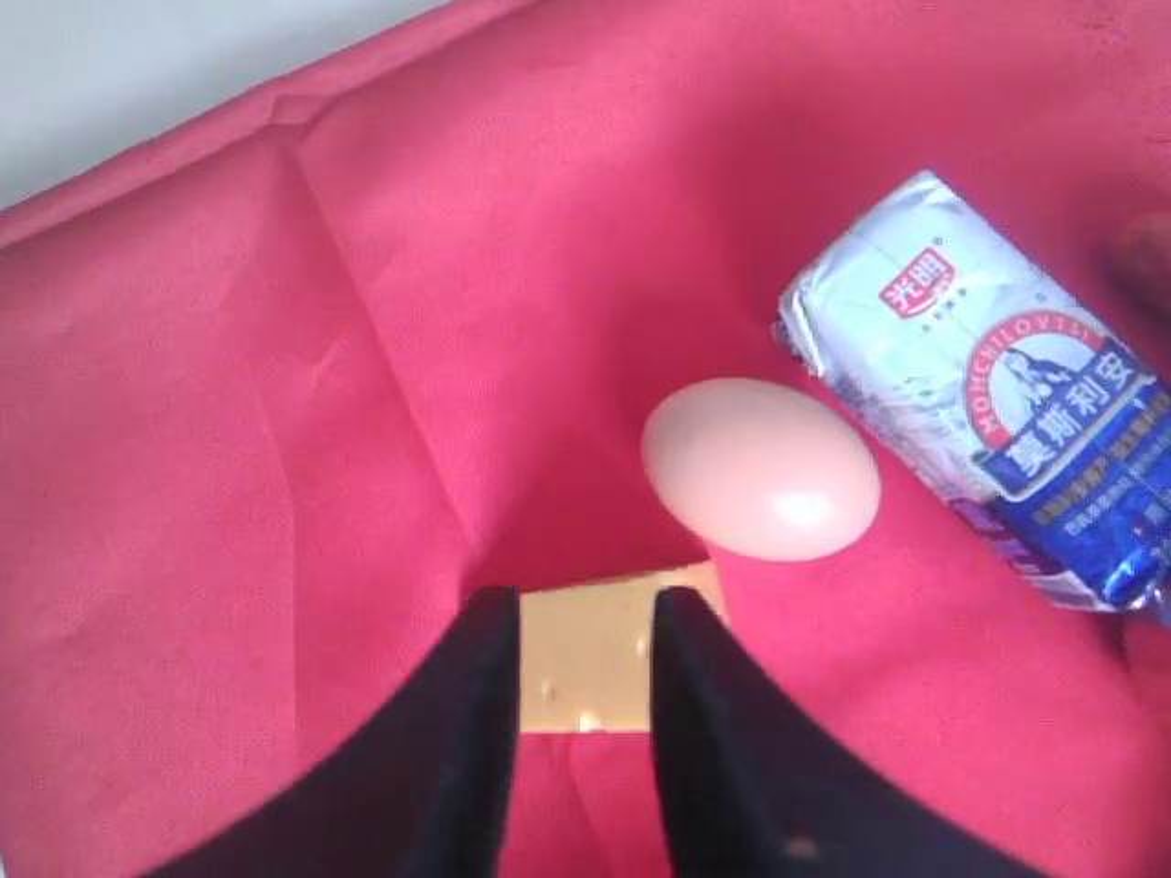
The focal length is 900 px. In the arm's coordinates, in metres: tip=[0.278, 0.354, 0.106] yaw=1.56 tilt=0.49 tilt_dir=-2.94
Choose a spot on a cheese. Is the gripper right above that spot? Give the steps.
Cheese: at (590, 664)
Where the gripper would land: (621, 596)
Offset right in the image: about -0.007 m
Offset up in the image: about -0.017 m
Image right, in the arm's axes = (cos(yaw), sin(yaw)) = (cos(1.56), sin(1.56)) = (0.011, 1.000)
Image up, in the arm's axes = (-sin(yaw), cos(yaw)) = (-1.000, 0.011)
Move = offset right * image right + offset up * image up = -0.007 * (0.011, 1.000) + (-0.017) * (-1.000, 0.011) = (0.017, -0.007) m
New position = tip + move = (0.278, 0.354) + (0.017, -0.007) = (0.295, 0.347) m
Length of the move = sqrt(0.017^2 + (-0.007)^2) = 0.018 m
Lined up (within 0.02 m)? 0.018 < 0.02, so yes
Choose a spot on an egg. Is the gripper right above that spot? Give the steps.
Egg: at (760, 467)
Where the gripper would land: (621, 596)
Offset right in the image: about 0.032 m
Offset up in the image: about 0.029 m
Image right, in the arm's axes = (cos(yaw), sin(yaw)) = (cos(1.56), sin(1.56)) = (0.011, 1.000)
Image up, in the arm's axes = (-sin(yaw), cos(yaw)) = (-1.000, 0.011)
Move = offset right * image right + offset up * image up = 0.032 * (0.011, 1.000) + 0.029 * (-1.000, 0.011) = (-0.029, 0.032) m
New position = tip + move = (0.278, 0.354) + (-0.029, 0.032) = (0.249, 0.386) m
Length of the move = sqrt((-0.029)^2 + 0.032^2) = 0.043 m
Lined up (within 0.02 m)? 0.043 >= 0.02, so no
